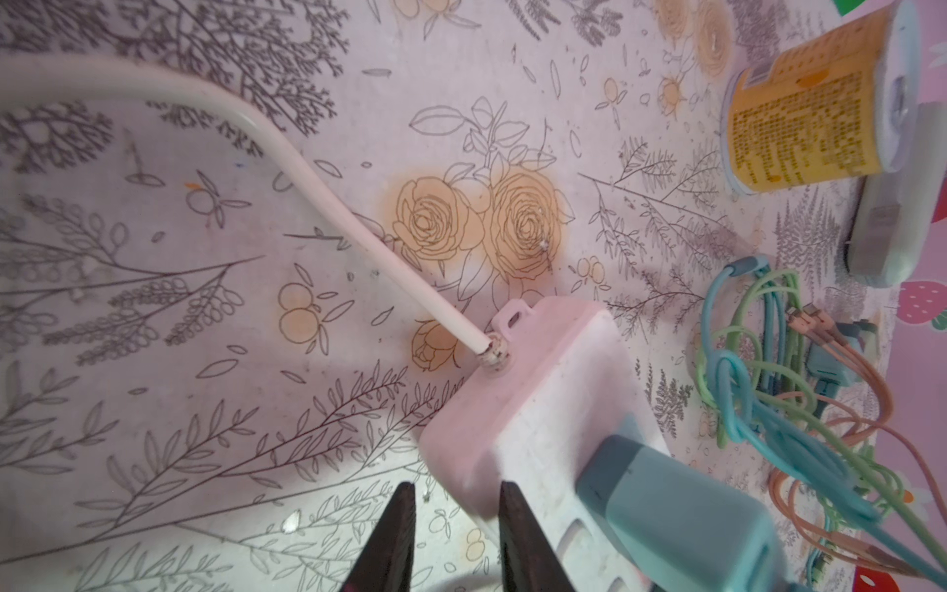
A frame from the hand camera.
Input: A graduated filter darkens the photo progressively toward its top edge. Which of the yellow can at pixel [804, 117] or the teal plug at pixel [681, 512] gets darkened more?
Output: The yellow can
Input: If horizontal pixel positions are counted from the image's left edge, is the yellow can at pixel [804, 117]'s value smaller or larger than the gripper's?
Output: Larger
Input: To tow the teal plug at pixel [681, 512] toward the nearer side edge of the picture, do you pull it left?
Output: No
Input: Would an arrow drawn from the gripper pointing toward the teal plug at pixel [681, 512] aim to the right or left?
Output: Right
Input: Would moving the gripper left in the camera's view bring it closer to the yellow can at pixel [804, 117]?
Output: No
